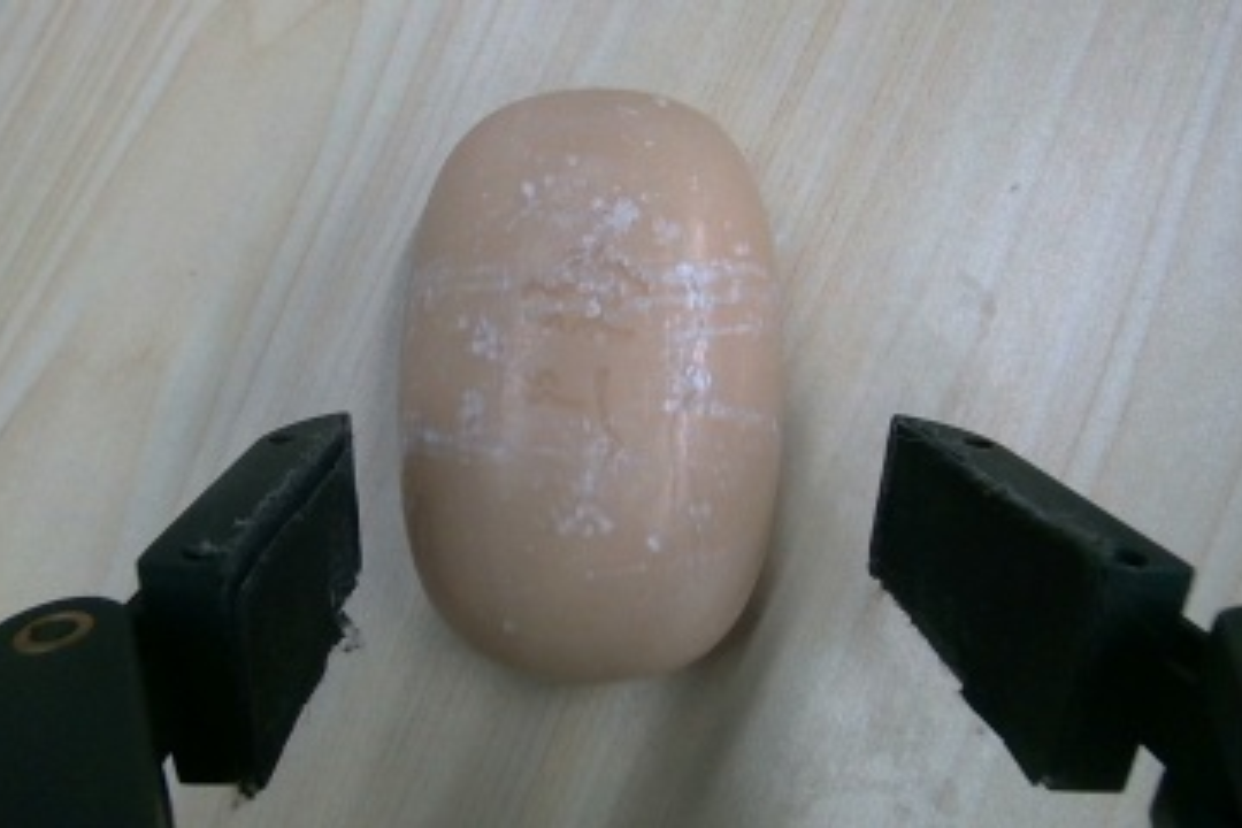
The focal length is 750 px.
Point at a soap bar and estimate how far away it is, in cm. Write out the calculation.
Location: (591, 353)
Edges: (591, 91), (591, 677)
Size in pixels = 677 - 91 = 586 px
Real size ~ 8.9 cm
Distance from the camera = focal length * real size / size in pixels = 750 * 8.9 / 586 = 11.4 cm
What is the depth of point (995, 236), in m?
0.13
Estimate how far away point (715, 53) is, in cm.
13.7
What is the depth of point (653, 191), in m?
0.11
